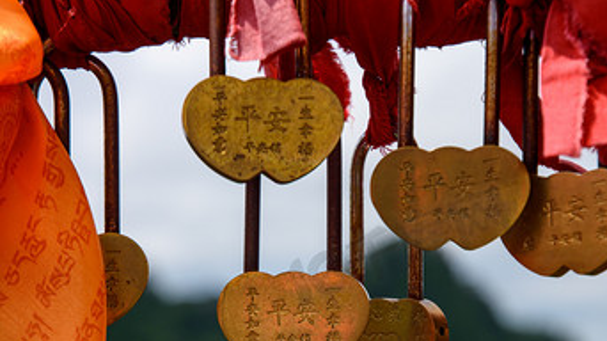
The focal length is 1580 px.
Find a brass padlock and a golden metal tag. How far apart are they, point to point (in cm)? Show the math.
Brass padlock: at (112, 240), depth ~ 58.1 cm
Golden metal tag: at (261, 126), depth ~ 53.3 cm
Difference across the image ~ 7.0 cm
Depth difference = 58.1 - 53.3 = 4.8 cm
Distance = sqrt(difference across the image**2 + depth difference**2) = sqrt(7.0**2 + 4.8**2) = 8.5 cm
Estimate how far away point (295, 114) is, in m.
0.533
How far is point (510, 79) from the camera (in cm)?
57.0
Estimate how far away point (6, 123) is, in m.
0.544
